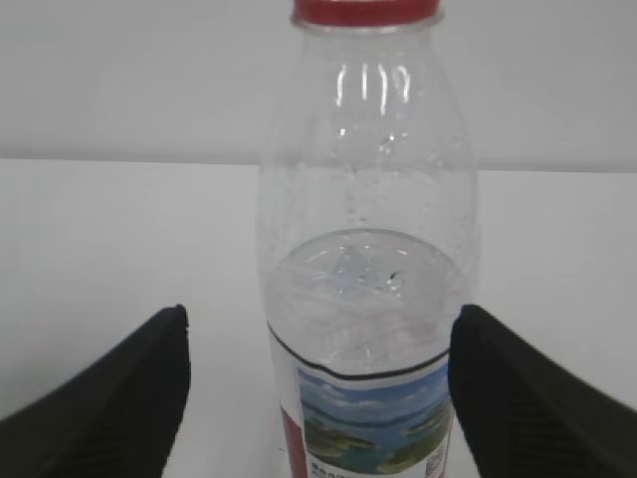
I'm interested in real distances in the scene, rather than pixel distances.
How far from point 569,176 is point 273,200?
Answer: 25.4 centimetres
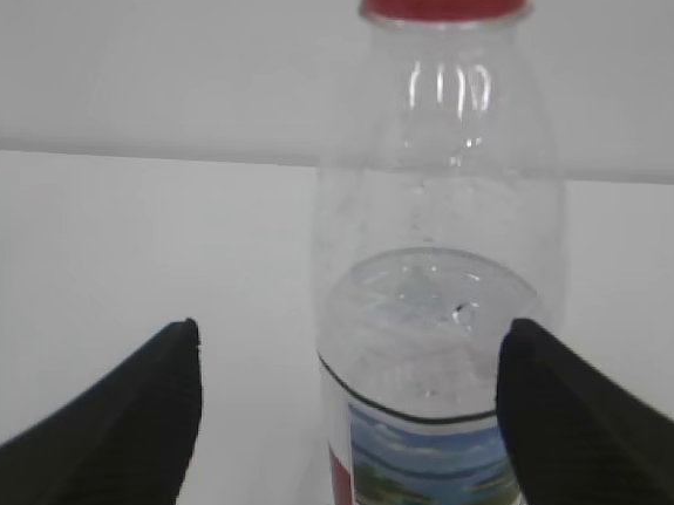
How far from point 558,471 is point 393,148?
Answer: 38.0 centimetres
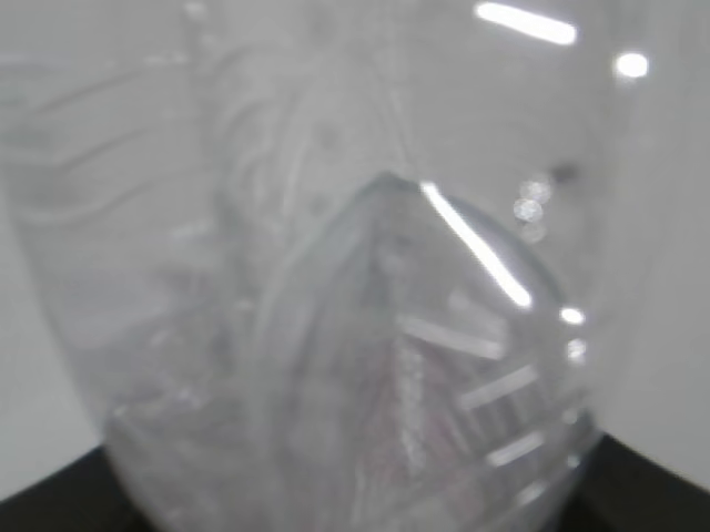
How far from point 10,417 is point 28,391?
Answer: 1.1 centimetres
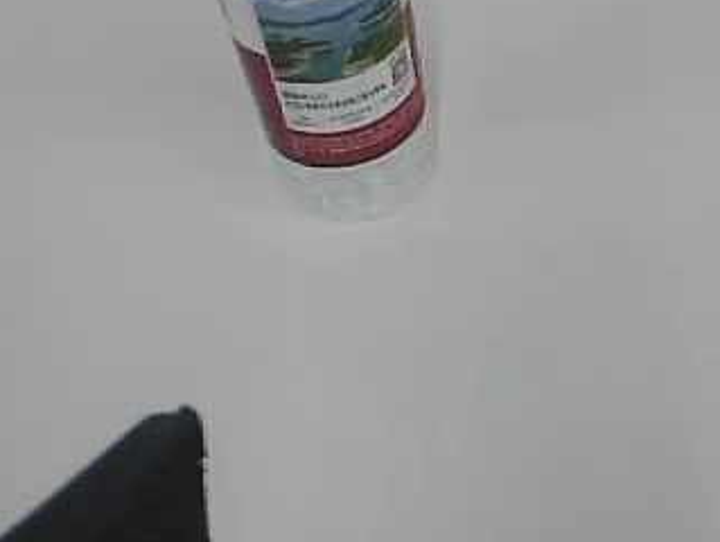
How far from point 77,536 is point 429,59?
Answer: 39.0 centimetres
